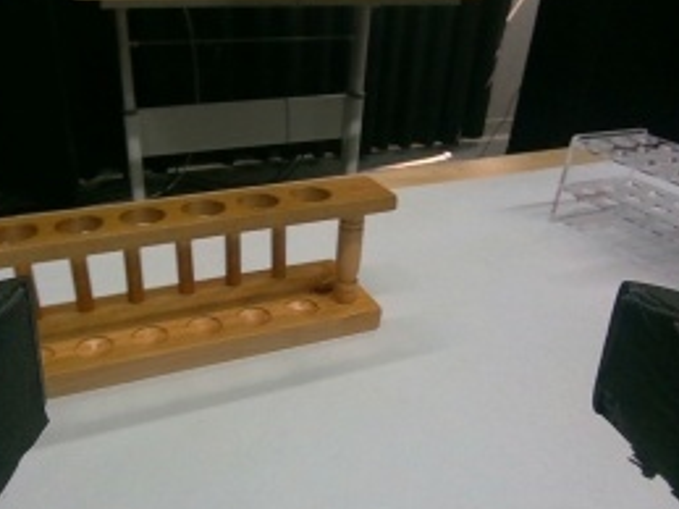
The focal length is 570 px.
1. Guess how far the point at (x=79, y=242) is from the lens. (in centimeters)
I'd estimate 24.4 centimeters.
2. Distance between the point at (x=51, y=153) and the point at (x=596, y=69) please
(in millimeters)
Somewhere around 1475 millimeters.
